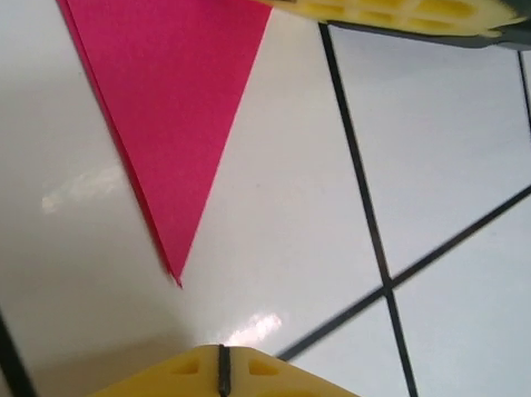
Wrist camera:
Where does the pink paper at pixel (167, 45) sit laterally compared with the fingertips, in inches? Answer in JSON. Count right as positive.
Answer: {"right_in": -0.5}
The pink paper — how far ahead of the fingertips along the approach axis, in inches? Answer in JSON.
Answer: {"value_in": 1.3}
vertical gripper-frame offset to the pink paper, in inches? Answer in JSON. Use signs: + is down.
Answer: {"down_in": -2.4}
